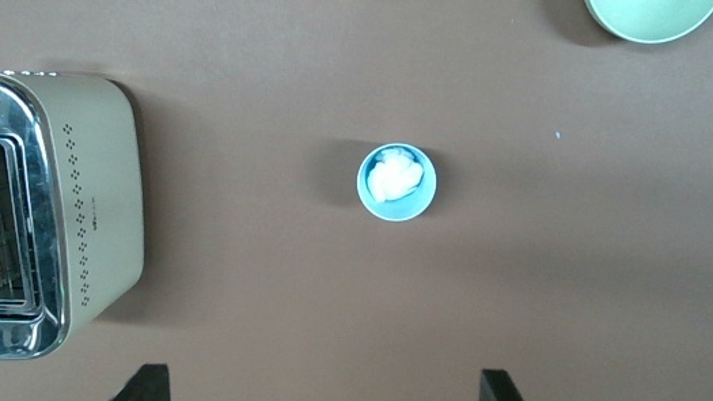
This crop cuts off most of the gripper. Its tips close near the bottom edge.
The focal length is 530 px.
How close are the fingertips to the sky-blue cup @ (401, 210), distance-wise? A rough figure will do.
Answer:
Around 15 inches, I'd say.
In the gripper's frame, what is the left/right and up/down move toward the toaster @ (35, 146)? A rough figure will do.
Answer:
Move the gripper 10 inches left and 3 inches up.
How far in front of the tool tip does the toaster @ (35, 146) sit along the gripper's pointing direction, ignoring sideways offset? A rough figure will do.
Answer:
Still 11 inches.
